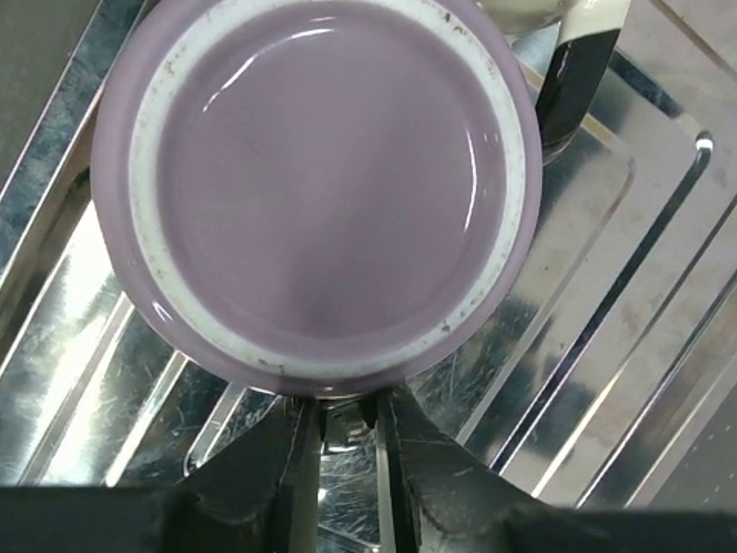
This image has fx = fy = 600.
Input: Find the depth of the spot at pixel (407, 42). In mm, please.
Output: approx. 104 millimetres
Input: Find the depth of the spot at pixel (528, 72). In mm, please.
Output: approx. 198 millimetres
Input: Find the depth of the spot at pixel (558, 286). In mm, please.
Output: approx. 224 millimetres
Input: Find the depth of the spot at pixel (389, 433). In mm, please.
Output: approx. 101 millimetres
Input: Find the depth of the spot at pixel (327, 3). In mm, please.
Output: approx. 100 millimetres
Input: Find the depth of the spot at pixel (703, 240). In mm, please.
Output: approx. 236 millimetres
